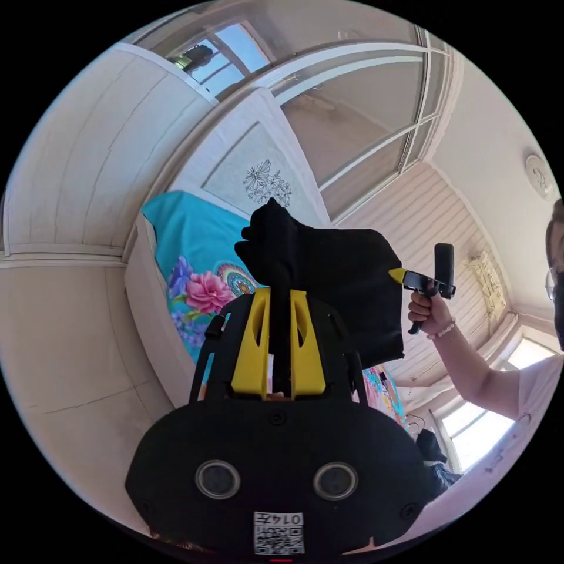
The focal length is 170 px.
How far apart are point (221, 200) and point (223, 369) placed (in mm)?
799

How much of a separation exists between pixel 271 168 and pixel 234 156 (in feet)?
0.769

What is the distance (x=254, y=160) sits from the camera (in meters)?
0.604

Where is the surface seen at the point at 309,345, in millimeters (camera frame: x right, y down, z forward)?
(13, 28, 78)

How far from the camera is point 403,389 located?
174.6cm

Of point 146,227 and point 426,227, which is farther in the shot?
point 426,227

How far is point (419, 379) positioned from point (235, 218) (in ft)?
9.979

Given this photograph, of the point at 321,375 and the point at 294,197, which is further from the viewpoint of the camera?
the point at 294,197

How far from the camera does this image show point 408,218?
190.1 cm

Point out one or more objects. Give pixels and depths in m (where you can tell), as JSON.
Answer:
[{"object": "white headboard", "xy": [258, 176], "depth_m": 0.703}, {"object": "bright window", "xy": [476, 432]}, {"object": "folded black pants", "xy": [346, 282]}]

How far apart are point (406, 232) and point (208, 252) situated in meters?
2.581

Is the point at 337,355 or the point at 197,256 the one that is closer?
the point at 337,355

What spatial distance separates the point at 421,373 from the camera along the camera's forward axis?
1.766m

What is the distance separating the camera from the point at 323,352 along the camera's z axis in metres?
0.075

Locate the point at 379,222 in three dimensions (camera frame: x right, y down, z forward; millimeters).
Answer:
(1422, -966, 2117)

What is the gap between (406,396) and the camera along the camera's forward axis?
1.676 meters

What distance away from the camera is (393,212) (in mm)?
2007

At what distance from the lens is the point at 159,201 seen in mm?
442
